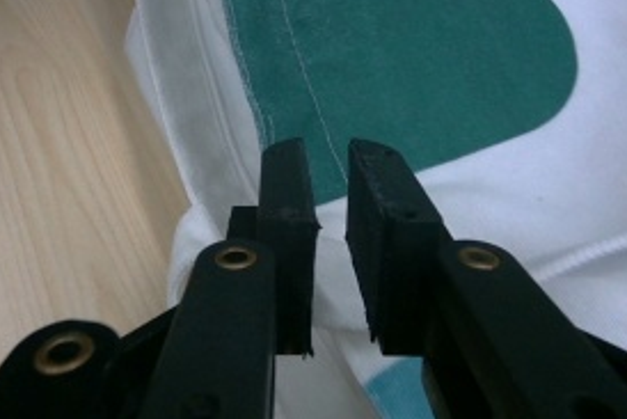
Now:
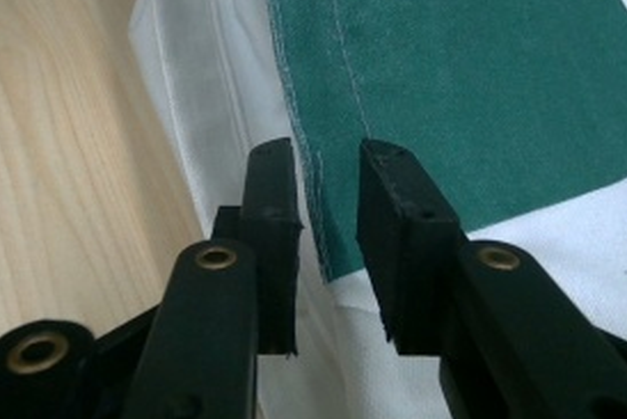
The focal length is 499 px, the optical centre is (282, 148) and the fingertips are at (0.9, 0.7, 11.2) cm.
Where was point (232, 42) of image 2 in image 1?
[211, 46]
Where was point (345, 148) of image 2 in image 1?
[294, 113]
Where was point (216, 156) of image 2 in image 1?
[199, 138]
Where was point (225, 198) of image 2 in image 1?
[208, 172]
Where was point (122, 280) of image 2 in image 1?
[127, 250]
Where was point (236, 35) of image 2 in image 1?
[215, 40]
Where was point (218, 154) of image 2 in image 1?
[201, 136]
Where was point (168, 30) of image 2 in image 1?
[153, 39]
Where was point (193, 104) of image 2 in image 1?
[178, 97]
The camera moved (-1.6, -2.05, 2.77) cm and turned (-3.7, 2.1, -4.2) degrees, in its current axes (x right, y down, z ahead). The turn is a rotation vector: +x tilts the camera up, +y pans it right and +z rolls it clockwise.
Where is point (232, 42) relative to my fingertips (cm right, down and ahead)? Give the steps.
In image 1: (211, 46)
Lens distortion: small
Corrected for the turn = (211, 46) rotated by (3.7, -2.1, 4.2) degrees = (200, 6)
Parallax in y = 6 − 42 = -36 px
Pixels from centre = 6 − 148 = -142 px
Depth = (focal length × move down − pixels from centre × move ahead) ÷ parallax = (499 × (-2.05) − (-142) × 2.77) ÷ (-36) = (-1022.95 − (-393.34)) ÷ (-36) = -629.61 ÷ (-36) = 17.5 cm
Right of the camera = (x − centre x) × depth ÷ focal length = (232 − 282) × 17.5 ÷ 499 = -1.8 cm
Down from the camera = (y − centre y) × depth ÷ focal length = (42 − 148) × 17.5 ÷ 499 = -3.7 cm
From the fingertips = (right, down, depth) − fingertips = (-1.8, -3.7, 17.5) − (0.9, 0.7, 11.2) = (-2.7, -4.4, 6.3) cm
Would the fingertips close on that exact spot? no
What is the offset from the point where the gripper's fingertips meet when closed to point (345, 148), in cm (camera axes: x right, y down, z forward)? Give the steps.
In image 1: (294, 113)
Lens distortion: small
Corrected for the turn = (294, 113) rotated by (3.7, -2.1, 4.2) degrees = (279, 81)
Parallax in y = 81 − 148 = -67 px
Pixels from centre = 81 − 148 = -67 px
Depth = (focal length × move down − pixels from centre × move ahead) ÷ parallax = (499 × (-2.05) − (-67) × 2.77) ÷ (-67) = (-1022.95 − (-185.59)) ÷ (-67) = -837.36 ÷ (-67) = 12.5 cm
Right of the camera = (x − centre x) × depth ÷ focal length = (345 − 282) × 12.5 ÷ 499 = 1.6 cm
Down from the camera = (y − centre y) × depth ÷ focal length = (148 − 148) × 12.5 ÷ 499 = 0.0 cm
From the fingertips = (right, down, depth) − fingertips = (1.6, 0.0, 12.5) − (0.9, 0.7, 11.2) = (0.7, -0.7, 1.3) cm
Would the fingertips close on that exact spot? maybe
